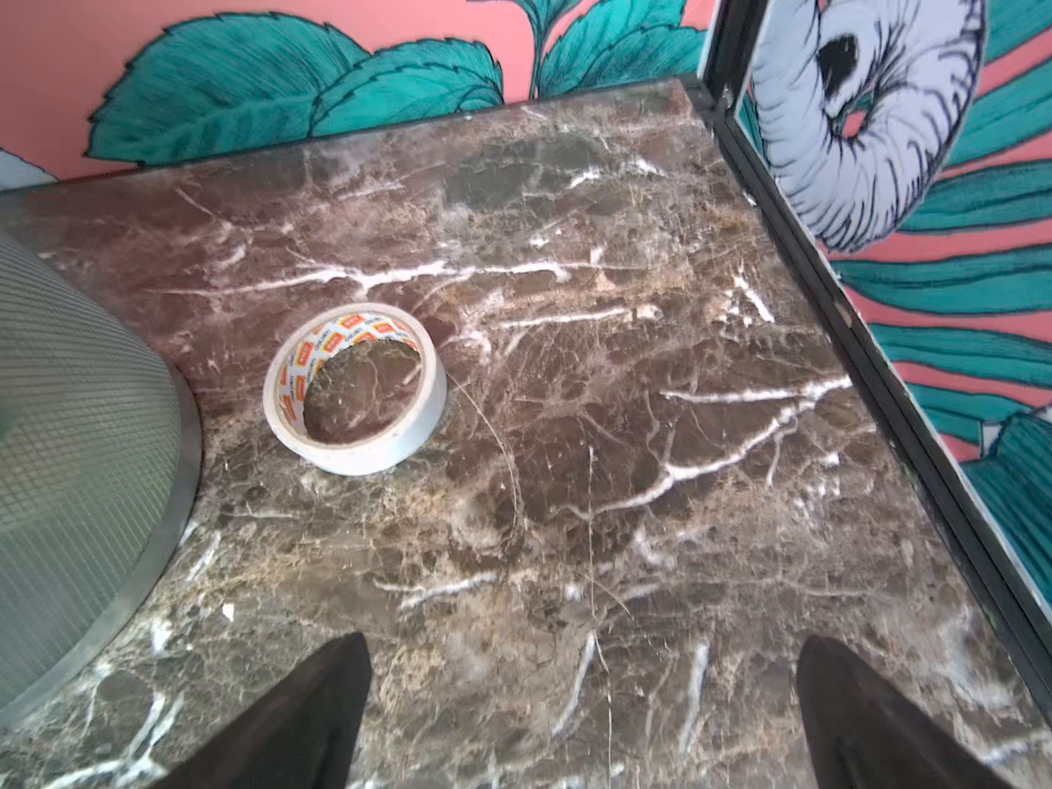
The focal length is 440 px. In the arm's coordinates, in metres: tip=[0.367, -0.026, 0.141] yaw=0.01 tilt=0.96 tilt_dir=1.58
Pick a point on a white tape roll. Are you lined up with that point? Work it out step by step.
White tape roll: at (350, 324)
Going straight down, the gripper lands at: (576, 660)
Offset right in the picture ≈ -0.133 m
Offset up in the picture ≈ 0.165 m
Picture right, in the arm's axes = (cos(yaw), sin(yaw)) = (cos(0.01), sin(0.01)) = (1.000, 0.010)
Picture up, in the arm's axes = (-sin(yaw), cos(yaw)) = (-0.010, 1.000)
Move = offset right × picture right + offset up × picture up = -0.133 × (1.000, 0.010) + 0.165 × (-0.010, 1.000) = (-0.135, 0.164) m
New position = tip + move = (0.367, -0.026) + (-0.135, 0.164) = (0.232, 0.138) m
Distance to move = √((-0.135)² + 0.164²) = 0.212 m
Lined up (within 0.02 m)? 0.212 ≥ 0.02, so no
